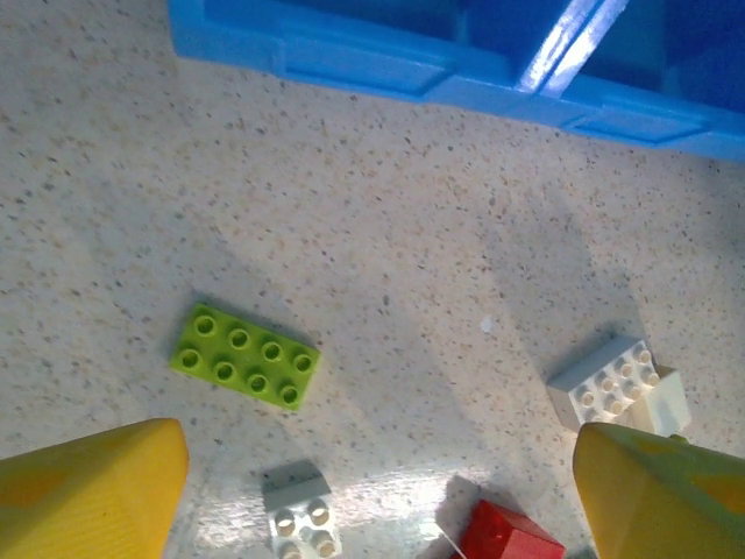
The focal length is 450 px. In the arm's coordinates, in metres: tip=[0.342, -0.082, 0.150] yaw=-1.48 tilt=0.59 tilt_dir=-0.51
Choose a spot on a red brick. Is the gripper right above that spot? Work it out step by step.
Red brick: at (503, 533)
Spot straight below the gripper: (285, 352)
Gap right in the image ≈ 0.112 m
Gap up in the image ≈ -0.101 m
Image right, in the arm's axes = (cos(yaw), sin(yaw)) = (cos(-1.48), sin(-1.48)) = (0.091, -0.996)
Image up, in the arm's axes = (-sin(yaw), cos(yaw)) = (0.996, 0.091)
Move = gap right · image right + gap up · image up = 0.112 · (0.091, -0.996) + (-0.101) · (0.996, 0.091) = (-0.090, -0.121) m
Target = tip + move = (0.342, -0.082) + (-0.090, -0.121) = (0.252, -0.203) m
Distance to move = √((-0.090)² + (-0.121)²) = 0.151 m
Lined up (within 0.02 m)? 0.151 ≥ 0.02, so no
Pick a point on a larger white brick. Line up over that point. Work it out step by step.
Larger white brick: at (611, 384)
Spot straight below the gripper: (285, 352)
Gap right in the image ≈ 0.187 m
Gap up in the image ≈ -0.028 m
Image right, in the arm's axes = (cos(yaw), sin(yaw)) = (cos(-1.48), sin(-1.48)) = (0.091, -0.996)
Image up, in the arm's axes = (-sin(yaw), cos(yaw)) = (0.996, 0.091)
Move = gap right · image right + gap up · image up = 0.187 · (0.091, -0.996) + (-0.028) · (0.996, 0.091) = (-0.011, -0.189) m
Target = tip + move = (0.342, -0.082) + (-0.011, -0.189) = (0.331, -0.271) m
Distance to move = √((-0.011)² + (-0.189)²) = 0.189 m
Lined up to begin with (within 0.02 m)? 0.189 ≥ 0.02, so no
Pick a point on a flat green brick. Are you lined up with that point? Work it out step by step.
Flat green brick: at (245, 356)
Spot straight below the gripper: (285, 352)
Gap right in the image ≈ -0.018 m
Gap up in the image ≈ -0.001 m
Image right, in the arm's axes = (cos(yaw), sin(yaw)) = (cos(-1.48), sin(-1.48)) = (0.091, -0.996)
Image up, in the arm's axes = (-sin(yaw), cos(yaw)) = (0.996, 0.091)
Move = gap right · image right + gap up · image up = -0.018 · (0.091, -0.996) + (-0.001) · (0.996, 0.091) = (-0.003, 0.018) m
Target = tip + move = (0.342, -0.082) + (-0.003, 0.018) = (0.339, -0.064) m
Distance to move = √((-0.003)² + 0.018²) = 0.018 m
Lined up (within 0.02 m)? 0.018 < 0.02, so yes
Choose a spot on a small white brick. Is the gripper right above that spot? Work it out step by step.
Small white brick: at (300, 512)
Spot straight below the gripper: (285, 352)
Gap right in the image ≈ 0.006 m
Gap up in the image ≈ -0.075 m
Image right, in the arm's axes = (cos(yaw), sin(yaw)) = (cos(-1.48), sin(-1.48)) = (0.091, -0.996)
Image up, in the arm's axes = (-sin(yaw), cos(yaw)) = (0.996, 0.091)
Move = gap right · image right + gap up · image up = 0.006 · (0.091, -0.996) + (-0.075) · (0.996, 0.091) = (-0.074, -0.013) m
Target = tip + move = (0.342, -0.082) + (-0.074, -0.013) = (0.268, -0.095) m
Distance to move = √((-0.074)² + (-0.013)²) = 0.075 m
Lined up (within 0.02 m)? 0.075 ≥ 0.02, so no
